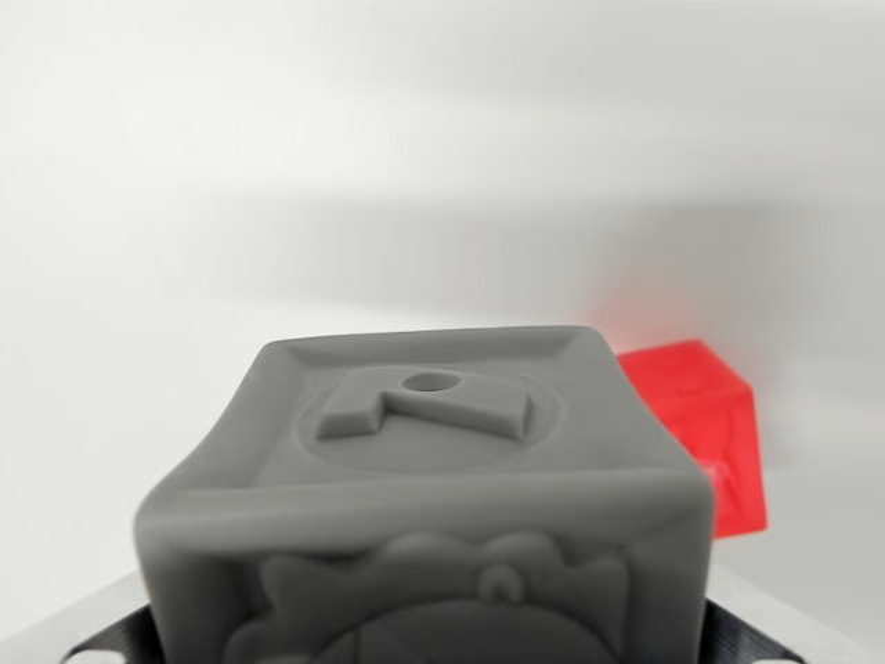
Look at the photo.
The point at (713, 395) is 5.0cm above the tabletop.
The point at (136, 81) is 0.0cm above the tabletop.
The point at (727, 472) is 5.2cm above the tabletop.
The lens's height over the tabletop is 26.6cm.
